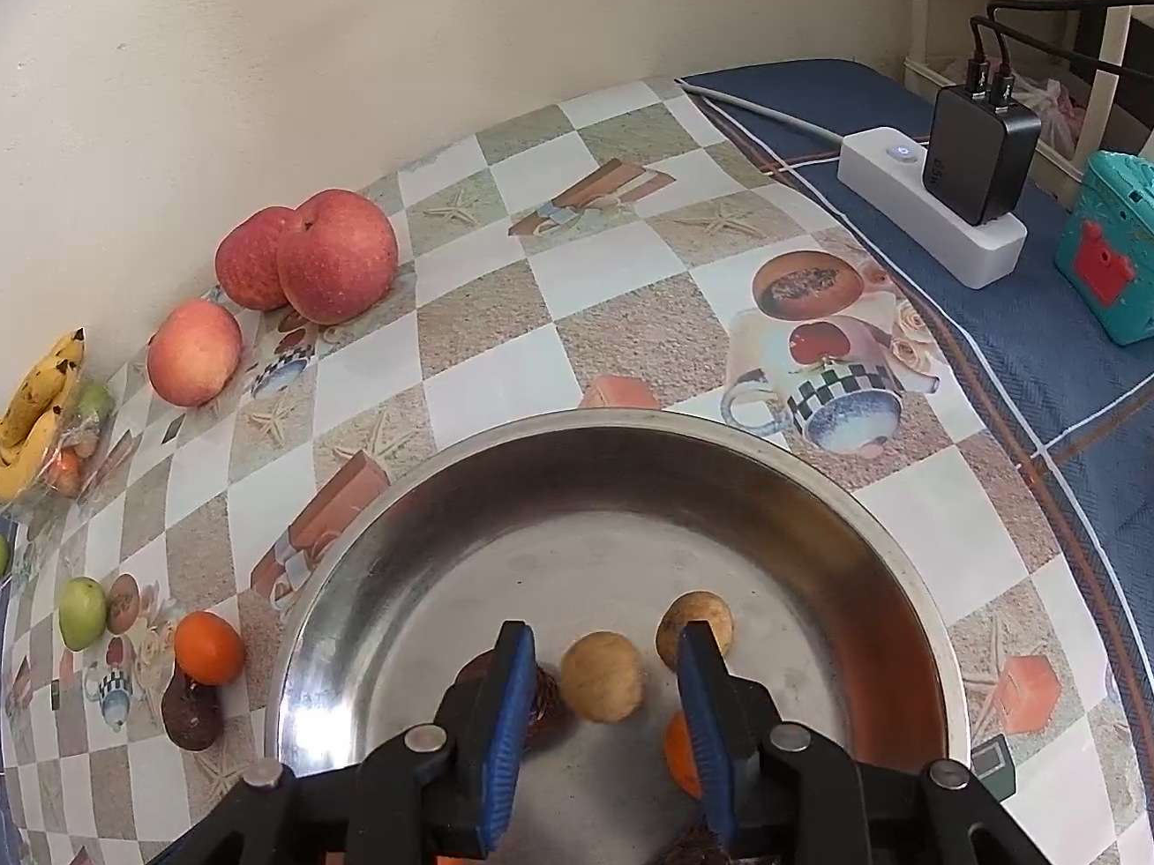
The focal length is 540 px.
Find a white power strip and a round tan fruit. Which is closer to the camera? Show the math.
White power strip: at (880, 165), depth ~ 23.1 cm
Round tan fruit: at (601, 670), depth ~ 15.3 cm
Compare the depths: 15.3 < 23.1
Closer: round tan fruit
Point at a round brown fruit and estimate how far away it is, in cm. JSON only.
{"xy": [684, 602], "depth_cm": 17.3}
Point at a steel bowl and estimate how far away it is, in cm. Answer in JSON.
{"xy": [571, 523], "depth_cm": 20.6}
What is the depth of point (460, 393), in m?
0.237
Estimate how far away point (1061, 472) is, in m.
0.164
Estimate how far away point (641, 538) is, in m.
0.199
